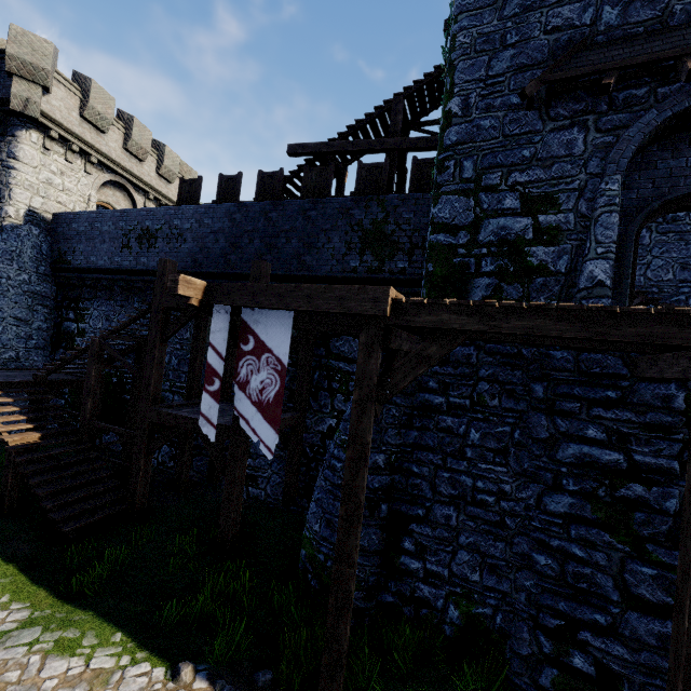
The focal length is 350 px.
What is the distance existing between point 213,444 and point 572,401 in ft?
25.6

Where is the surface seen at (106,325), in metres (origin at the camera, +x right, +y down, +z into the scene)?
(-10.47, -0.87, 15.12)

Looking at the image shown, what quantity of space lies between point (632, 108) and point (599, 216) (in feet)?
7.05

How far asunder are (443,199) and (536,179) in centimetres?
185

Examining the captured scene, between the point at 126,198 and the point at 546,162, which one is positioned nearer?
the point at 546,162

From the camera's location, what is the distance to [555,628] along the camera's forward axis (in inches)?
214

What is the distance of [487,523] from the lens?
6188mm

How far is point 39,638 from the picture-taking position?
17.4 ft

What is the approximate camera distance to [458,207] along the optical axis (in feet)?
25.1

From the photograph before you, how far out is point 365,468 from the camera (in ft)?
16.9

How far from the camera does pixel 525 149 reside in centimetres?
717

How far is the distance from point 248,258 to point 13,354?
11.2m

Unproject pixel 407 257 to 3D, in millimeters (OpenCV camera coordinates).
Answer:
(1833, -2599, 10203)

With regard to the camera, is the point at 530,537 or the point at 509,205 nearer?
the point at 530,537

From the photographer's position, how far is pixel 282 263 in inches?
459

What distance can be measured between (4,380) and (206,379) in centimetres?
861

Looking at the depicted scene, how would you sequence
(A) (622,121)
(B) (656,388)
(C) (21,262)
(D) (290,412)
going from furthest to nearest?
(C) (21,262) > (D) (290,412) > (A) (622,121) > (B) (656,388)

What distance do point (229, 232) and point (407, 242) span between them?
6.54m

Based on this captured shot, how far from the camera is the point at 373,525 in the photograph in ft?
21.7

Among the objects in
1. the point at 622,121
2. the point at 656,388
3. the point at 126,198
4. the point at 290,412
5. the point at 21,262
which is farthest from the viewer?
the point at 126,198

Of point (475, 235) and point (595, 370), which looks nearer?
point (595, 370)

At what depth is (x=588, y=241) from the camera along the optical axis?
6465mm

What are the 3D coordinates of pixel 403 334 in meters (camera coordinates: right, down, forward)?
(1.00, -0.20, 5.96)
